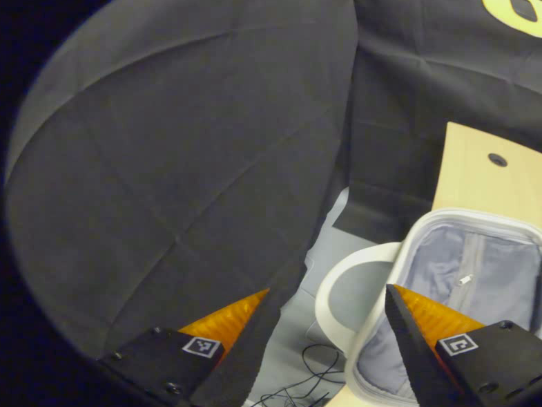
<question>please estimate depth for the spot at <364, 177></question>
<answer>Approx. 118.6 centimeters</answer>
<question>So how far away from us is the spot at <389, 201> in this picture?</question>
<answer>Approx. 115.8 centimeters</answer>
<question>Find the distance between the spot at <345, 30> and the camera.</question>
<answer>Approx. 60.6 centimeters</answer>
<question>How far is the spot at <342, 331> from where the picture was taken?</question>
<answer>Approx. 19.3 centimeters</answer>
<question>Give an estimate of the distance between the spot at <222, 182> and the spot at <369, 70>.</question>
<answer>Approx. 84.9 centimeters</answer>
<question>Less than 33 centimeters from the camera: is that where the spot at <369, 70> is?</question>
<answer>No</answer>
